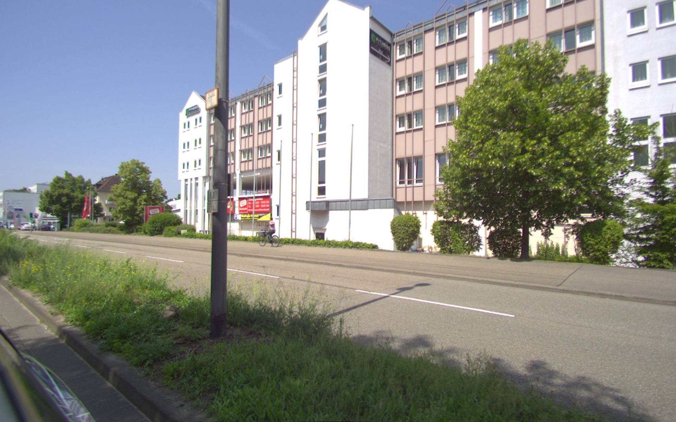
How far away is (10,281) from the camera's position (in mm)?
7216

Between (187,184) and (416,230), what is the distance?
41.9m

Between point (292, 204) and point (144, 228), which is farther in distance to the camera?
point (144, 228)

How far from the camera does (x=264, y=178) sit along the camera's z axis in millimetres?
42079

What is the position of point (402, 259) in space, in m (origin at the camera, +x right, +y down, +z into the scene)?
(2.95, 2.01, 14.77)

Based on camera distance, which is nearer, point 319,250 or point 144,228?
point 319,250

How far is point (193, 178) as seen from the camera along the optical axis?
49062mm

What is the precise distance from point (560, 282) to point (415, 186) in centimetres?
1812

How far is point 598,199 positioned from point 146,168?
153 feet

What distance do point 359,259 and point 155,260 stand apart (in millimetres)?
8670

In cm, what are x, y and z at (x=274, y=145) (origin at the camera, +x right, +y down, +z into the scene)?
(-553, -589, 3323)

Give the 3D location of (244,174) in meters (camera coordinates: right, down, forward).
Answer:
(-10.61, -4.13, 42.45)

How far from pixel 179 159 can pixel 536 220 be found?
4978 cm

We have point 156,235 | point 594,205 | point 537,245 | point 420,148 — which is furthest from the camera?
point 156,235

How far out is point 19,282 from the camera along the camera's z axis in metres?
7.01

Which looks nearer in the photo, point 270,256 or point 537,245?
point 270,256

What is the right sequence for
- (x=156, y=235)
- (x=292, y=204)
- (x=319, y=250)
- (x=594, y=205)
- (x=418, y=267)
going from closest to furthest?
(x=418, y=267)
(x=594, y=205)
(x=319, y=250)
(x=292, y=204)
(x=156, y=235)

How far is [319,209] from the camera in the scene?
28.0 m

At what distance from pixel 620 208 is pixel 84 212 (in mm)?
67563

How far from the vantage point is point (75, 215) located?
207 feet

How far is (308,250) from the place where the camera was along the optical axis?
1921 cm

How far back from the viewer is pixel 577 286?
8.80m

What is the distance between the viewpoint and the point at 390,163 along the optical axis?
2843cm
